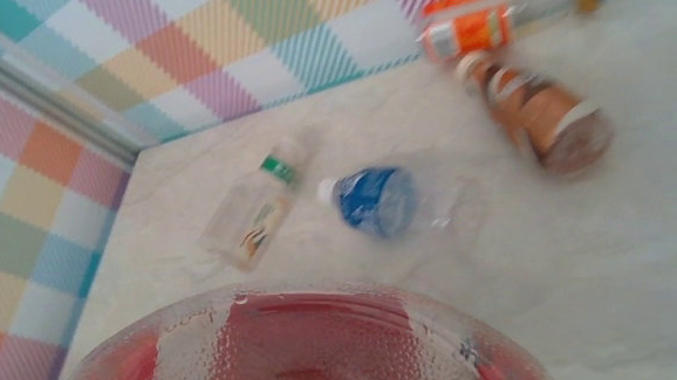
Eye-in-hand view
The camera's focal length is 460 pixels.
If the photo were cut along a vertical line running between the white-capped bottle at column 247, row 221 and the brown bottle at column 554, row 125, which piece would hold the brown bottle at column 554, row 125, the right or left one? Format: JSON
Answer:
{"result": "right"}
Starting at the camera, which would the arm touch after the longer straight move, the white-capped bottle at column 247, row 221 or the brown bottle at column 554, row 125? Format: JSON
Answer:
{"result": "the white-capped bottle"}
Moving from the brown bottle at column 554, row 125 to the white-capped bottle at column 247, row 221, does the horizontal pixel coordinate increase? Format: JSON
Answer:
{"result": "no"}
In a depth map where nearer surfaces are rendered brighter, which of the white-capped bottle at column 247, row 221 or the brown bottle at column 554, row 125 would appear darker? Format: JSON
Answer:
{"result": "the white-capped bottle"}
